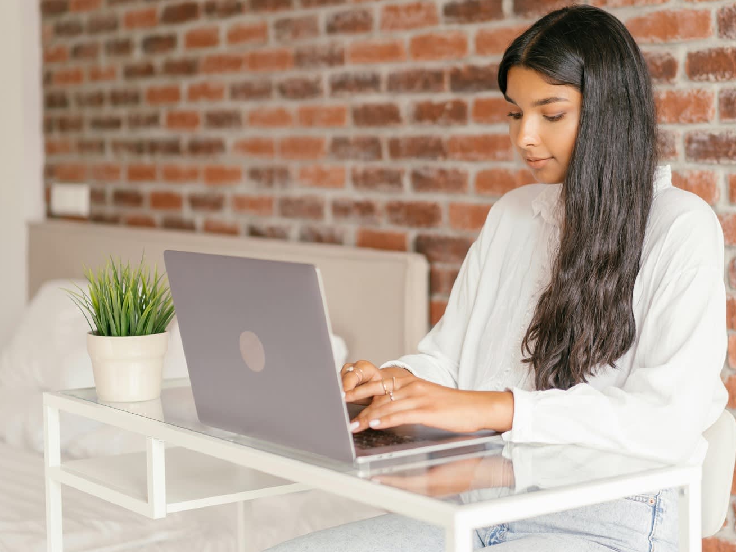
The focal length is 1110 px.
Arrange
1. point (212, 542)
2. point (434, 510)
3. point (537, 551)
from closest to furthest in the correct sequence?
1. point (434, 510)
2. point (537, 551)
3. point (212, 542)

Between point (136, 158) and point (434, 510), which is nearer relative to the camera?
point (434, 510)

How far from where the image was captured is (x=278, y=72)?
302cm

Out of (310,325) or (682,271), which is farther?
(682,271)

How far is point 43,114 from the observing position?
13.0 feet

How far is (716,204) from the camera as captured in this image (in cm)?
207

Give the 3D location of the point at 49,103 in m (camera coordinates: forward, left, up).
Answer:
(3.91, 1.13, 0.61)

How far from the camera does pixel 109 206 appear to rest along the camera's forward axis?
366 centimetres

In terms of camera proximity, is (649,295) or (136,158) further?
(136,158)

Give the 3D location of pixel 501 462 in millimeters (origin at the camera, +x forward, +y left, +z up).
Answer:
(1296, -155, -218)

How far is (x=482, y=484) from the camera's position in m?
1.20

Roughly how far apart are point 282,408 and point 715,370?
60 centimetres

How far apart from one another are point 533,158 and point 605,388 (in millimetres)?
394

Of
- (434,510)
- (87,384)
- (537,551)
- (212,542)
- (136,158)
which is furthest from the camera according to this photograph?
(136,158)

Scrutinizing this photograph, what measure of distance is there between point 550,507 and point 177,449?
0.93 meters

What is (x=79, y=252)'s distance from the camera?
3.56m

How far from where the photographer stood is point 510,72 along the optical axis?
1730 millimetres

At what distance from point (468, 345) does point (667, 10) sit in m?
0.78

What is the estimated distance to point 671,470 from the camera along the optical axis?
127 centimetres

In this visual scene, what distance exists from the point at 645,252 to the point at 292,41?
1.59m

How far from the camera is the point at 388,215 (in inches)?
108

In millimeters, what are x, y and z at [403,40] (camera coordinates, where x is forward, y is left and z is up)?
(2653, -87, 566)

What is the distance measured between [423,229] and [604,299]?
1060mm
